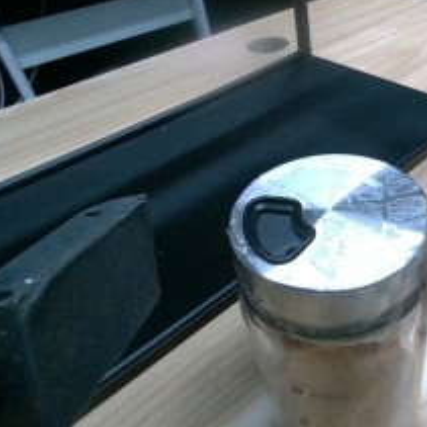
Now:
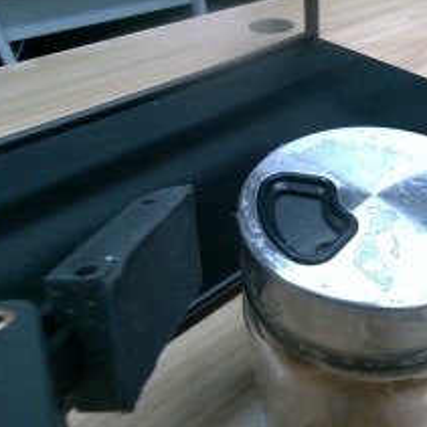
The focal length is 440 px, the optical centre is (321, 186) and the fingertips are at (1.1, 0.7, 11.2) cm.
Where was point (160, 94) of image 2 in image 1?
[169, 118]
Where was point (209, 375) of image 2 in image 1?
[223, 363]
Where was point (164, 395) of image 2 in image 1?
[184, 384]
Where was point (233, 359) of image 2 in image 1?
[243, 348]
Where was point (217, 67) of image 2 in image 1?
[219, 89]
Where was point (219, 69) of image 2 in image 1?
[221, 91]
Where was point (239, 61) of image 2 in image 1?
[239, 82]
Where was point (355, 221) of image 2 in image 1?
[313, 230]
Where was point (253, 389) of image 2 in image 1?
[259, 371]
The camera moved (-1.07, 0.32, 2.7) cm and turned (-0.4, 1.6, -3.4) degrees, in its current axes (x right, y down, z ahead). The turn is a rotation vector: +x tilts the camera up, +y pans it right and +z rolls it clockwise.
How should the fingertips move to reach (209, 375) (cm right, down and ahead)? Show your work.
In image 1: (223, 363)
Lens distortion: small
Corrected for the turn = (223, 363) rotated by (0.4, -1.6, 3.4) degrees = (200, 354)
Parallax in y = 354 − 375 = -21 px
Pixels from centre = 354 − 186 = 168 px
Depth = (focal length × move down − pixels from centre × move ahead) / parallax = (440 × 0.32 − 168 × 2.7) / (-21) = (140.8 − 453.6) / (-21) = -312.8 / (-21) = 14.9 cm
Right of the camera = (x − centre x) × depth / focal length = (209 − 321) × 14.9 / 440 = -3.8 cm
Down from the camera = (y − centre y) × depth / focal length = (375 − 186) × 14.9 / 440 = 6.4 cm
Offset = (right, down, depth) − fingertips = (-3.8, 6.4, 14.9) − (1.1, 0.7, 11.2) = (-4.9, 5.7, 3.7) cm
Would the fingertips close on that exact spot? no
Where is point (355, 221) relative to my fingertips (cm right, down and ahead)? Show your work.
In image 1: (313, 230)
Lens distortion: small
Corrected for the turn = (313, 230) rotated by (0.4, -1.6, 3.4) degrees = (298, 226)
Parallax in x = 298 − 355 = -57 px
Pixels from centre = 298 − 321 = -23 px
Depth = (focal length × move right − pixels from centre × move ahead) / parallax = (440 × (-1.07) − (-23) × 2.7) / (-57) = (-470.8 − (-62.1)) / (-57) = -408.7 / (-57) = 7.2 cm
Right of the camera = (x − centre x) × depth / focal length = (355 − 321) × 7.2 / 440 = 0.6 cm
Down from the camera = (y − centre y) × depth / focal length = (221 − 186) × 7.2 / 440 = 0.6 cm
Offset = (right, down, depth) − fingertips = (0.6, 0.6, 7.2) − (1.1, 0.7, 11.2) = (-0.5, -0.1, -4.0) cm
Would the fingertips close on that exact spot? maybe
